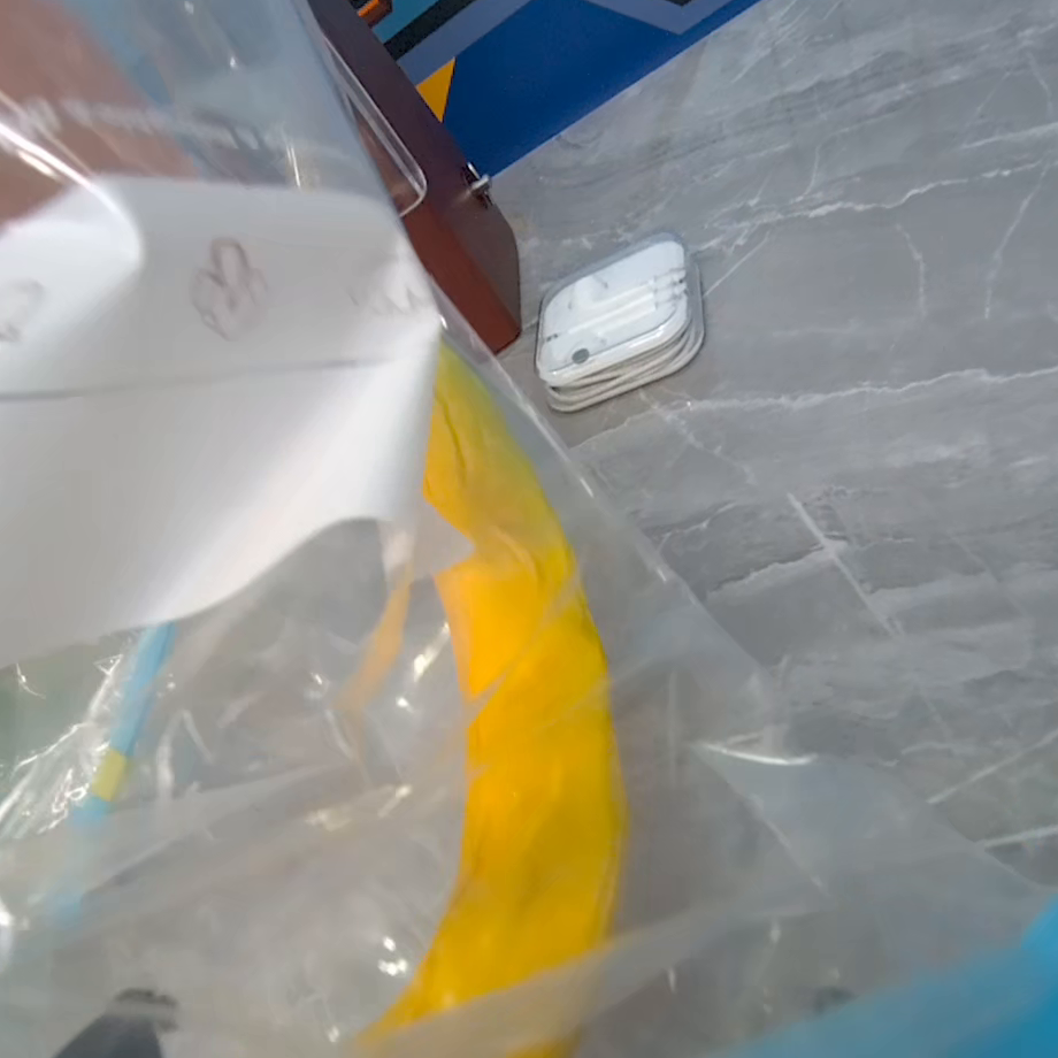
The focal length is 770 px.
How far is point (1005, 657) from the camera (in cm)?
16.5
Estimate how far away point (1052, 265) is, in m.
0.213
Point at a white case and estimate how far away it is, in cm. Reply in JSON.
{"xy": [619, 319], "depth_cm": 28.6}
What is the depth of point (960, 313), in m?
0.221
